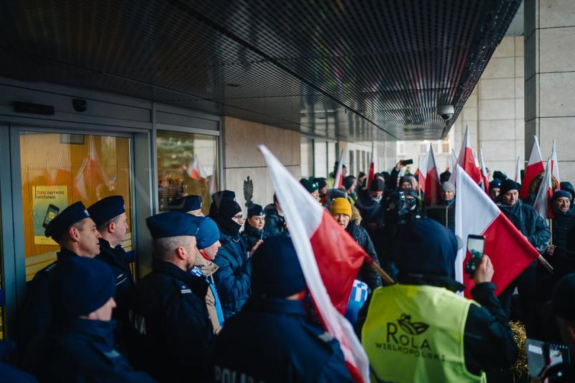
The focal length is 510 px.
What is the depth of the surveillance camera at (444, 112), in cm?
742.2
